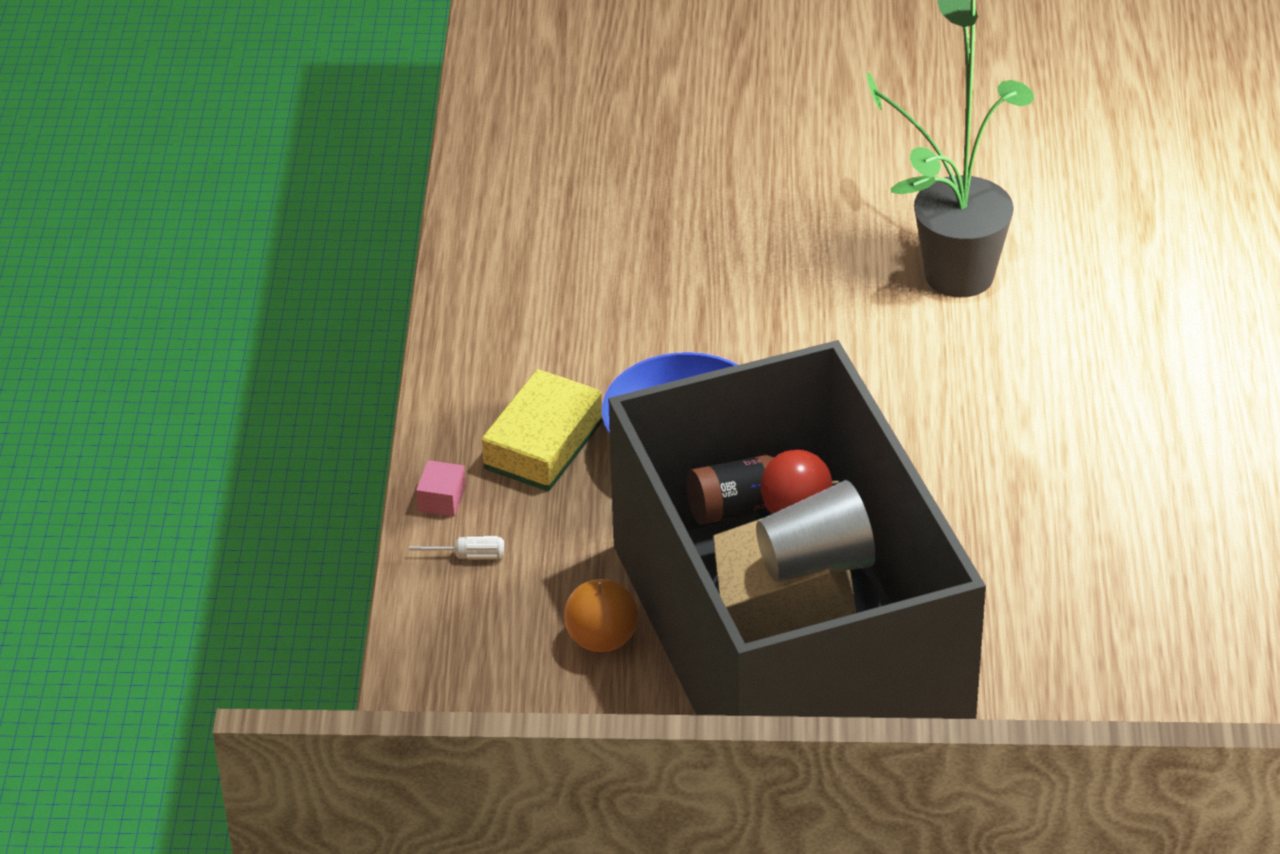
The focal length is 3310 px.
Could you tell me how far apart the screwdriver at [473, 548] and the block at [441, 488] really are? Tell me briefly. Straight line: 0.2 feet.
Is the gap between the camera and the cup at [817, 535] smaller than 3.6 feet? no
Find the depth of the spot at [936, 286]. Tell me briefly. Maybe 9.9 feet.
In this image, is the sponge at [542, 430] over 4 feet away from the camera? yes
What is the distance between the camera and the spot at [1144, 831]? Tell me briefly. Looks like 6.8 feet.
depth from camera for the screwdriver at [473, 548]
Tell me briefly. Depth: 9.1 feet.
How far back from the lens is the spot at [651, 543]? Answer in a sentence. I'd estimate 8.7 feet.
